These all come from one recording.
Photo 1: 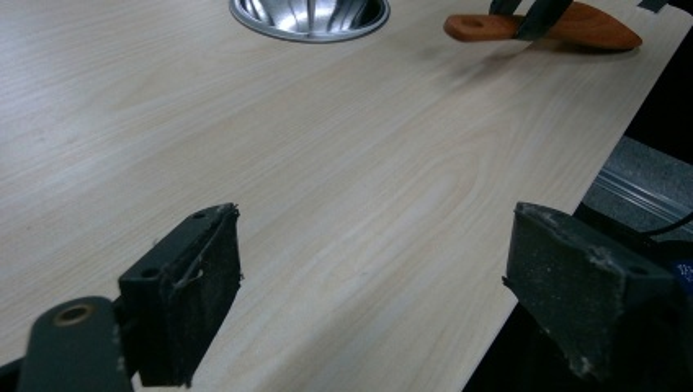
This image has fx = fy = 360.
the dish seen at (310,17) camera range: 304 mm
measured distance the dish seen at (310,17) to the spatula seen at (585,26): 238 mm
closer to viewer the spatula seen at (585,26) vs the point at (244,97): The point at (244,97)
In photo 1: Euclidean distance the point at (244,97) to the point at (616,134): 260 mm
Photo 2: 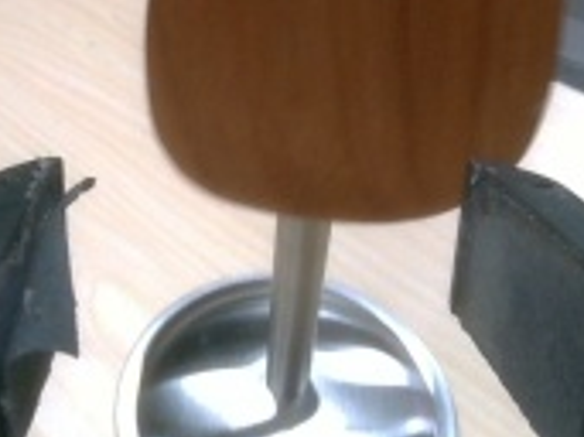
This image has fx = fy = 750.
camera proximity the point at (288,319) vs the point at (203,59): The point at (203,59)
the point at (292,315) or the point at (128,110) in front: The point at (292,315)
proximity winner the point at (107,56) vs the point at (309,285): The point at (309,285)
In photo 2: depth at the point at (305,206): 171 mm
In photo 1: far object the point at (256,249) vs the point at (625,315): The point at (256,249)
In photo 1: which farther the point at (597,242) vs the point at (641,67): The point at (641,67)
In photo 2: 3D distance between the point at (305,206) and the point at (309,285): 127 mm
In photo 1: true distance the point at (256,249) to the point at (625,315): 138 mm
